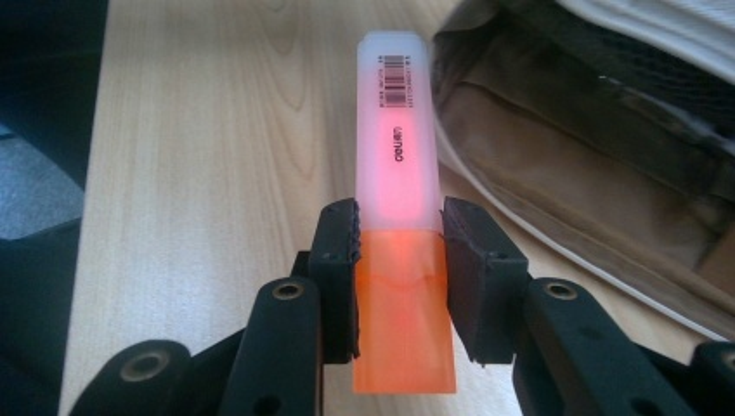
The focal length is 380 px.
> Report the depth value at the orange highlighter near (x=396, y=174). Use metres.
0.096
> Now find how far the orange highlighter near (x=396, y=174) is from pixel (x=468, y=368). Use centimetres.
7.8
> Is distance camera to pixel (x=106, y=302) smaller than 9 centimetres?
no
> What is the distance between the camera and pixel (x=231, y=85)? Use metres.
0.192
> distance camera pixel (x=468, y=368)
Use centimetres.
13.0
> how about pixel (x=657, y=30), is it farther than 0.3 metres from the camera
no
